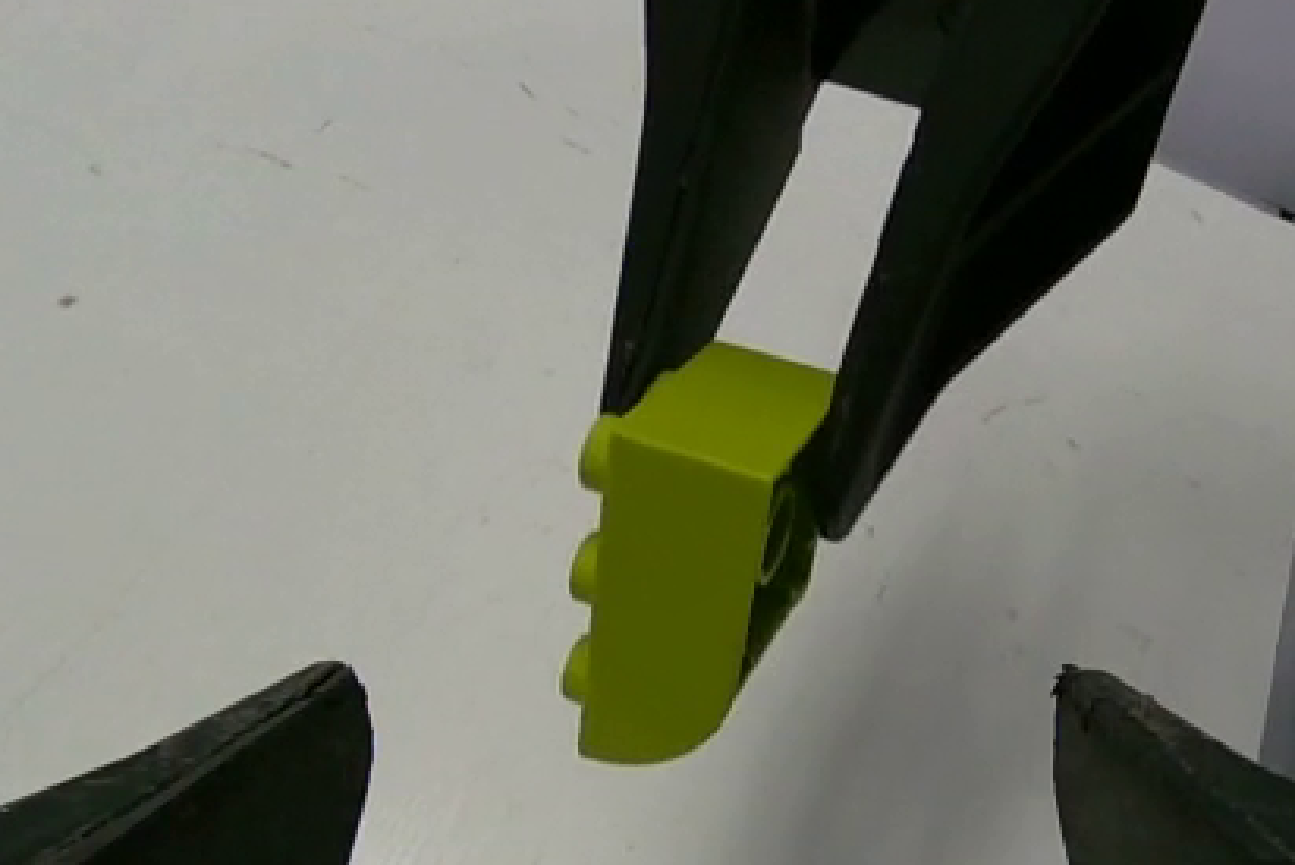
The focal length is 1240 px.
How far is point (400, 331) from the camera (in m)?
0.491
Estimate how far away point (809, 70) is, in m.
0.183
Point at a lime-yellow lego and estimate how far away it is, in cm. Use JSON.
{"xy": [693, 567], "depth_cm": 14.1}
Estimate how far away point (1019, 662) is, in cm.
46.8
